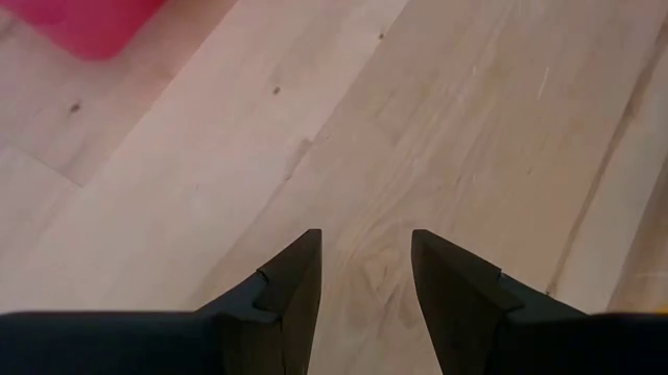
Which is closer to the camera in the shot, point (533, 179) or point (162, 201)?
point (162, 201)

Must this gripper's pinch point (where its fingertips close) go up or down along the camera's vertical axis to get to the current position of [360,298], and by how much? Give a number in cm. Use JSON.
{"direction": "down", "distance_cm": 4.8}

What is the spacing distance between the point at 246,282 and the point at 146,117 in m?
0.180

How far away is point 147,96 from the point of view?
8.23 inches

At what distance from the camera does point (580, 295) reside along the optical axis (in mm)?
235

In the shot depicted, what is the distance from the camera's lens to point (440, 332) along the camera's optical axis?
0.275 feet

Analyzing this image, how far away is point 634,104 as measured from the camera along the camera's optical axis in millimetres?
267

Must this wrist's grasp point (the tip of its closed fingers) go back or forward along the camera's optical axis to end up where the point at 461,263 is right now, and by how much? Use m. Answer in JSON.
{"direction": "back", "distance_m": 0.030}

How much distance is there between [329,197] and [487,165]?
0.381 feet

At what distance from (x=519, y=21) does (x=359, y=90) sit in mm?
146

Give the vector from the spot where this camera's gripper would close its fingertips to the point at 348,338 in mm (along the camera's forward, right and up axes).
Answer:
(98, -3, -71)

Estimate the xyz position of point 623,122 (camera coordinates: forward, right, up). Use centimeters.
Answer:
(26.3, 22.6, 5.4)

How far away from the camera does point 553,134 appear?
0.251 m

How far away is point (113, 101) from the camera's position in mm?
206

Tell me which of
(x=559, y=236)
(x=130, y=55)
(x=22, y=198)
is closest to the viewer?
(x=22, y=198)

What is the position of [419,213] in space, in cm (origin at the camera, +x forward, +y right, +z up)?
(22.6, 5.5, -1.5)

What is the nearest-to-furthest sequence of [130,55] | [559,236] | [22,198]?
[22,198] < [130,55] < [559,236]

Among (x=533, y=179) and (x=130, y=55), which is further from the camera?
(x=533, y=179)

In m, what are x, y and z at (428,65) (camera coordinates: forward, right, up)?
(0.243, 0.066, 0.091)

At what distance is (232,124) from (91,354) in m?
0.191

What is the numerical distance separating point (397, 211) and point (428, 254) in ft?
0.440

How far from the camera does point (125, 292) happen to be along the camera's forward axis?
192 millimetres

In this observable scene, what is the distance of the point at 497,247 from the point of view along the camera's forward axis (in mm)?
231

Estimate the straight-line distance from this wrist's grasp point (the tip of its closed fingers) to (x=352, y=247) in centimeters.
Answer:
10.7

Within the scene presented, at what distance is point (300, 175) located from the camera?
0.217m

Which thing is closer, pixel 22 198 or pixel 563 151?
pixel 22 198

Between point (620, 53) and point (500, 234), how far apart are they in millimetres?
190
